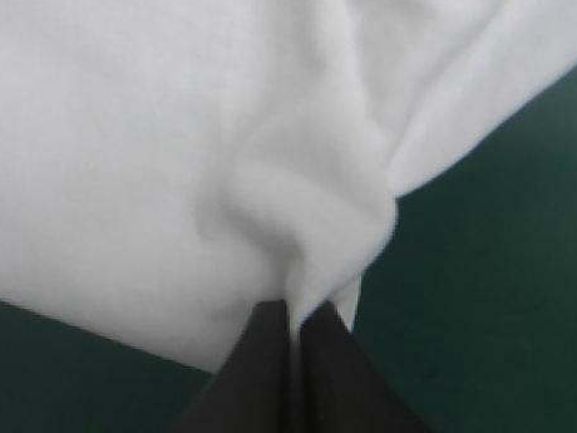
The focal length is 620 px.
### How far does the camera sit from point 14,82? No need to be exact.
Close to 15 centimetres.

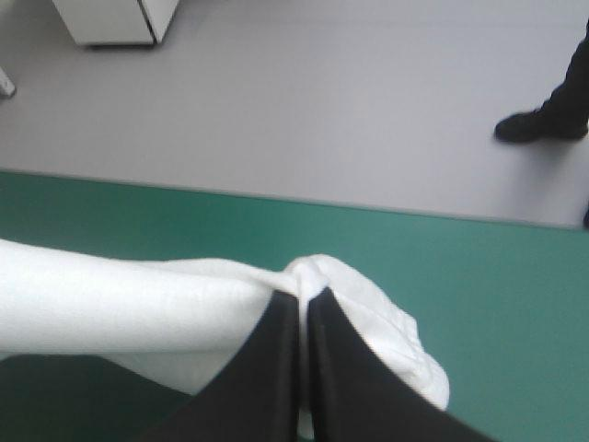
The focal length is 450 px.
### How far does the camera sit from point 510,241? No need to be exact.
Close to 48 centimetres.

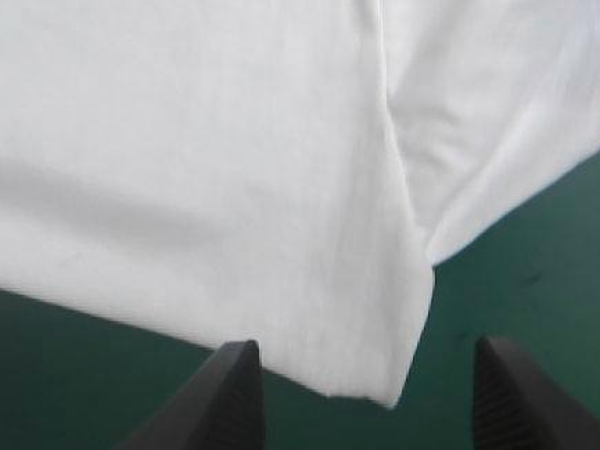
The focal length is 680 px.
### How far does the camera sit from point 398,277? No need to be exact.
Close to 23 centimetres.

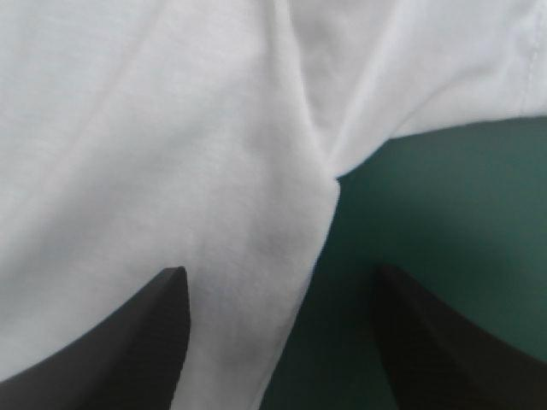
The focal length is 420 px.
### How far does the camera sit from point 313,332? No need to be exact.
Close to 13 centimetres.

